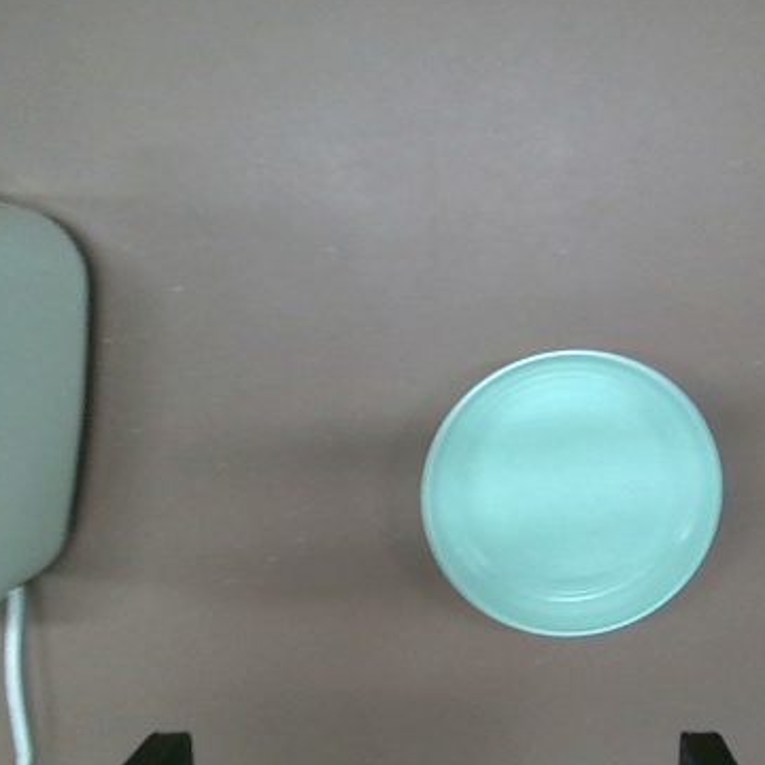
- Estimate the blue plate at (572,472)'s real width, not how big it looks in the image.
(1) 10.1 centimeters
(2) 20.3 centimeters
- 2
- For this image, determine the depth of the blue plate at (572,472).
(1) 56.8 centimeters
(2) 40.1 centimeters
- 1
